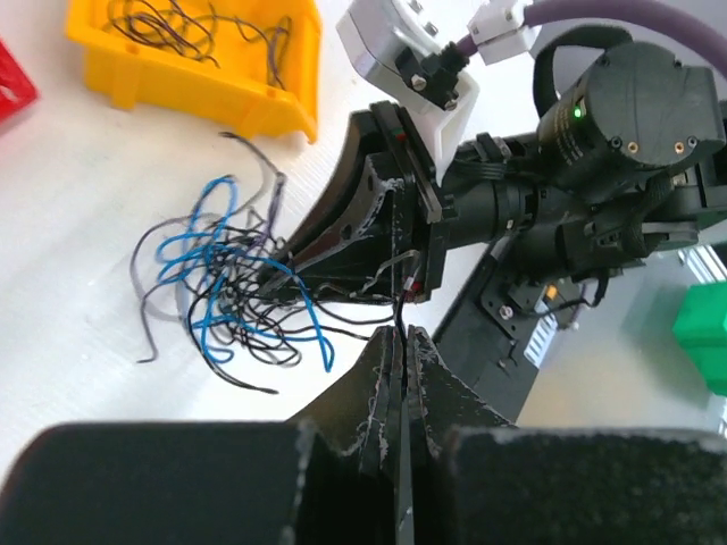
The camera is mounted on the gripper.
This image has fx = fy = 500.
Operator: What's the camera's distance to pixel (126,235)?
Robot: From the viewpoint of this photo, pixel (126,235) is 37.0cm away.
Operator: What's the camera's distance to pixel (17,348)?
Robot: From the viewpoint of this photo, pixel (17,348) is 32.9cm away.
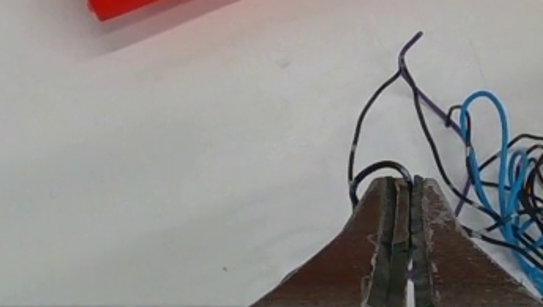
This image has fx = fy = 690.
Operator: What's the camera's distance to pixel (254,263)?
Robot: From the viewpoint of this photo, pixel (254,263) is 24.7cm away.
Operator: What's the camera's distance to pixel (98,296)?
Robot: From the viewpoint of this photo, pixel (98,296) is 24.8cm away.
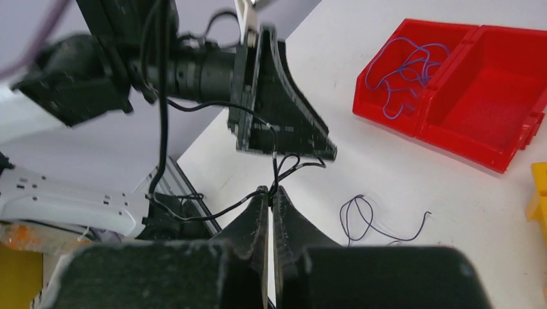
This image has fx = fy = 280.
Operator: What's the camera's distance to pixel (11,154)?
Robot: From the viewpoint of this photo, pixel (11,154) is 60.1cm away.
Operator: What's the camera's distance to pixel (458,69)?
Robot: From the viewpoint of this photo, pixel (458,69) is 39.3cm away.
